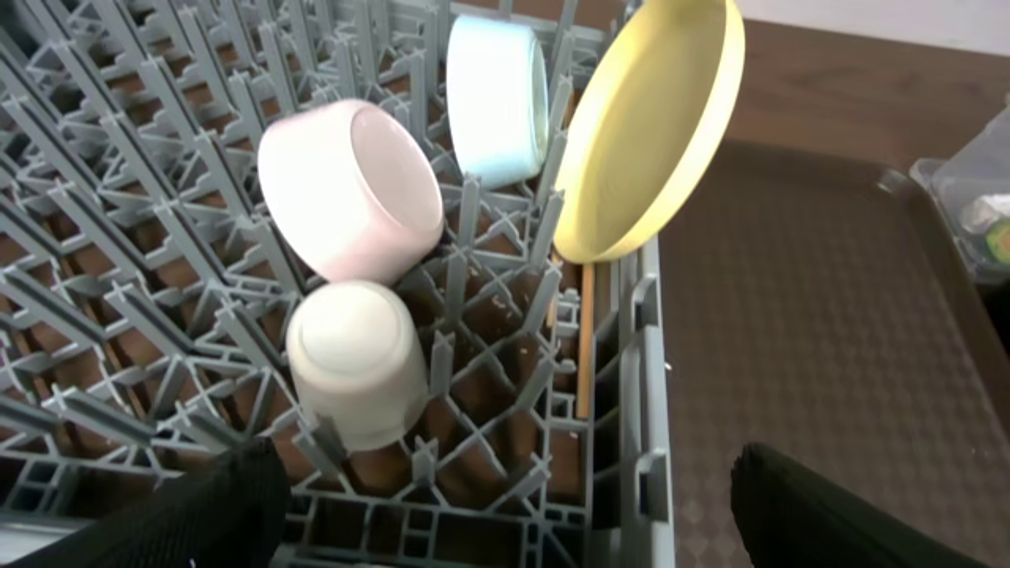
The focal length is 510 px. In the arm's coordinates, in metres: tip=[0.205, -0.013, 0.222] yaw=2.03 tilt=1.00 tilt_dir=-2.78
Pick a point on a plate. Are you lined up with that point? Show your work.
Plate: at (650, 133)
Spot straight below the gripper: (447, 547)
Offset right in the picture: about 0.114 m
Offset up in the picture: about 0.240 m
Picture right, in the arm's axes = (cos(yaw), sin(yaw)) = (cos(2.03), sin(2.03)) = (-0.443, 0.896)
Picture up, in the arm's axes = (-sin(yaw), cos(yaw)) = (-0.896, -0.443)
Move = offset right * picture right + offset up * picture up = 0.114 * (-0.443, 0.896) + 0.240 * (-0.896, -0.443) = (-0.266, -0.004) m
New position = tip + move = (0.205, -0.013) + (-0.266, -0.004) = (-0.061, -0.017) m
Length of the move = sqrt((-0.266)^2 + (-0.004)^2) = 0.266 m
Lined up (within 0.02 m)? 0.266 >= 0.02, so no
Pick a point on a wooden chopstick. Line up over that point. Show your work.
Wooden chopstick: at (584, 338)
Spot straight below the gripper: (447, 547)
Offset right in the picture: about 0.084 m
Offset up in the picture: about 0.127 m
Picture right, in the arm's axes = (cos(yaw), sin(yaw)) = (cos(2.03), sin(2.03)) = (-0.443, 0.896)
Picture up, in the arm's axes = (-sin(yaw), cos(yaw)) = (-0.896, -0.443)
Move = offset right * picture right + offset up * picture up = 0.084 * (-0.443, 0.896) + 0.127 * (-0.896, -0.443) = (-0.151, 0.019) m
New position = tip + move = (0.205, -0.013) + (-0.151, 0.019) = (0.054, 0.006) m
Length of the move = sqrt((-0.151)^2 + 0.019^2) = 0.152 m
Lined up before moving (within 0.02 m)? 0.152 >= 0.02, so no
